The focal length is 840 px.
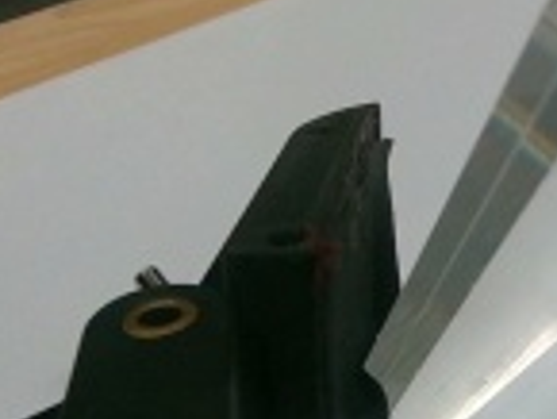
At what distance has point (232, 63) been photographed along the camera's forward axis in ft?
1.034

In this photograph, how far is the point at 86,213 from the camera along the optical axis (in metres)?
0.265

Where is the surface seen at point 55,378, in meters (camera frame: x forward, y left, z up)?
(0.224, 0.052, -0.040)

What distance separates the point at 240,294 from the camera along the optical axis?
0.079 metres

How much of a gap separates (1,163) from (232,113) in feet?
0.234

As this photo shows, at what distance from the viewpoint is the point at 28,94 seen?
0.311 metres

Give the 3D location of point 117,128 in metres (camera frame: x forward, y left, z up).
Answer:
(0.293, 0.051, 0.027)

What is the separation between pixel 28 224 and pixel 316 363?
19.9 centimetres

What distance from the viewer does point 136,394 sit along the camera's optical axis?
68 millimetres

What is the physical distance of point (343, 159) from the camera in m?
0.093

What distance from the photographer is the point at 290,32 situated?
1.077ft

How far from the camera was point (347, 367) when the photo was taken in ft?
0.280

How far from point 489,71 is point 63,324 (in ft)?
0.548

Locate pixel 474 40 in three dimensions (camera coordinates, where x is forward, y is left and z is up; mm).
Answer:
(315, -76, 66)

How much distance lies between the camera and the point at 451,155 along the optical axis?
0.269 metres

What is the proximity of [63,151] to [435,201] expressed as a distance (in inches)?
4.71

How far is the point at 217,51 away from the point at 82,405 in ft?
0.866

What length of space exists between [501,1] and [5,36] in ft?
0.676
